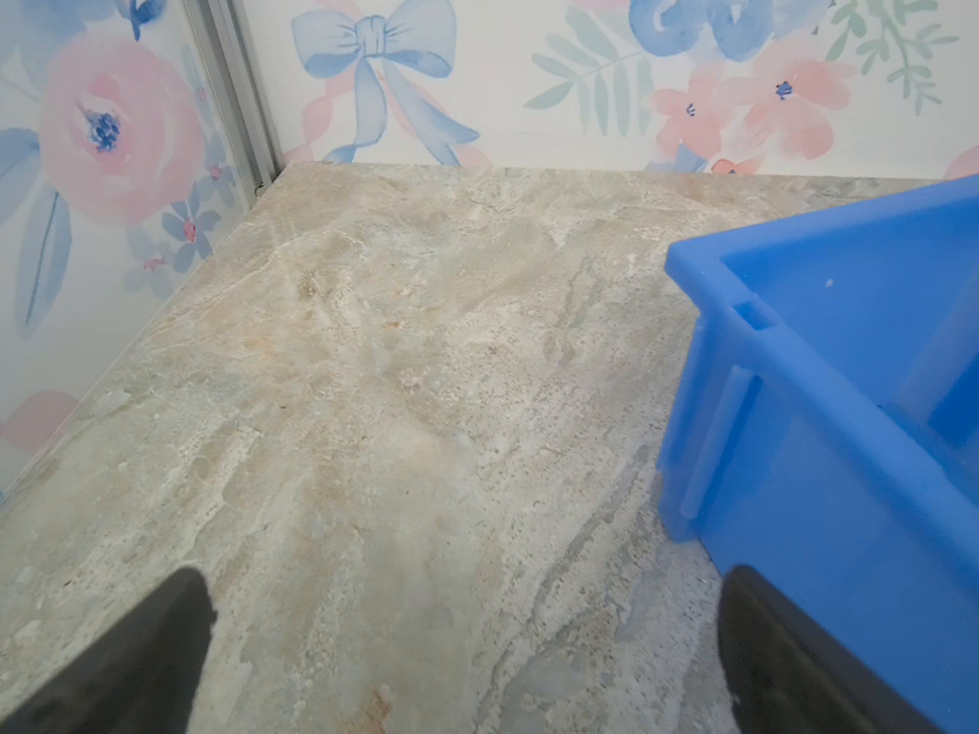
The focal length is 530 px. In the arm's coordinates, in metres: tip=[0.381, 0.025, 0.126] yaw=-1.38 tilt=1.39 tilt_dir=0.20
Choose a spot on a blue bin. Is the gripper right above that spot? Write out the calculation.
Blue bin: at (949, 432)
Spot straight below the gripper: below the image
Gap right in the image ~ 0.211 m
Gap up in the image ~ 0.104 m
Image right, in the arm's axes = (cos(yaw), sin(yaw)) = (cos(-1.38), sin(-1.38)) = (0.190, -0.982)
Image up, in the arm's axes = (-sin(yaw), cos(yaw)) = (0.982, 0.190)
Move = gap right * image right + gap up * image up = 0.211 * (0.190, -0.982) + 0.104 * (0.982, 0.190) = (0.142, -0.187) m
Goal = tip + move = (0.381, 0.025) + (0.142, -0.187) = (0.523, -0.162) m
Distance to move = sqrt(0.142**2 + (-0.187)**2) = 0.235 m
Lined up (within 0.02 m)? 0.235 >= 0.02, so no
